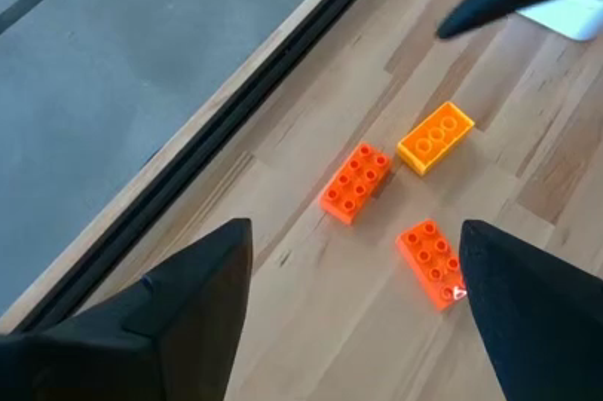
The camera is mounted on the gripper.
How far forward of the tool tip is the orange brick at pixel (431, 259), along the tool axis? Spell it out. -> Twenty-three centimetres.
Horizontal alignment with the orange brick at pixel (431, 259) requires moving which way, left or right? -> Right.
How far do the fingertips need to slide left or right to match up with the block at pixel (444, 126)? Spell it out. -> Right ten centimetres.
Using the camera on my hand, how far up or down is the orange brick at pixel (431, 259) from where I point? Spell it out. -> Down fourteen centimetres.
